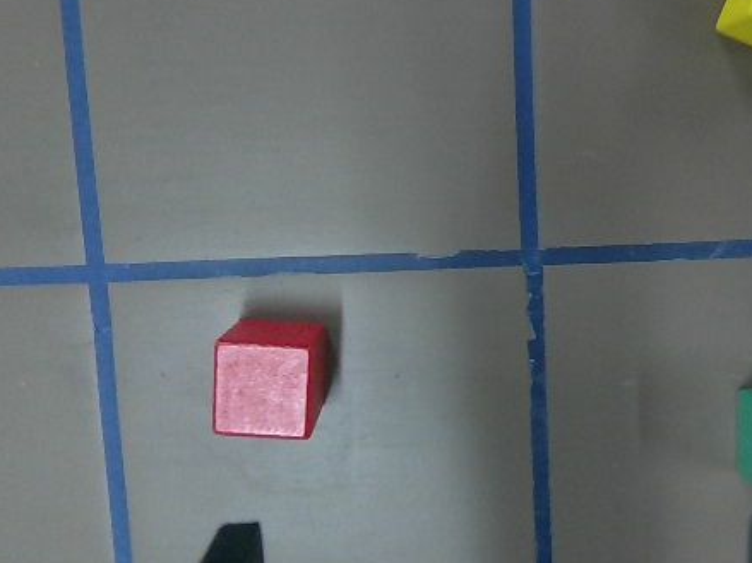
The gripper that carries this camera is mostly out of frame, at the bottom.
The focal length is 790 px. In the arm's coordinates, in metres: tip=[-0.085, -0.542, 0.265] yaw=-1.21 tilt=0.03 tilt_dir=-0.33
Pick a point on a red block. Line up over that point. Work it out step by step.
Red block: pixel (268, 363)
Going straight down, the gripper lands at: (453, 311)
Offset right in the image ≈ -0.094 m
Offset up in the image ≈ -0.016 m
Image right, in the arm's axes = (cos(yaw), sin(yaw)) = (cos(-1.21), sin(-1.21)) = (0.353, -0.936)
Image up, in the arm's axes = (-sin(yaw), cos(yaw)) = (0.936, 0.353)
Move = offset right × image right + offset up × image up = -0.094 × (0.353, -0.936) + (-0.016) × (0.936, 0.353) = (-0.048, 0.082) m
New position = tip + move = (-0.085, -0.542) + (-0.048, 0.082) = (-0.133, -0.460) m
Length of the move = √((-0.048)² + 0.082²) = 0.095 m
Lined up already (within 0.02 m)? 0.095 ≥ 0.02, so no
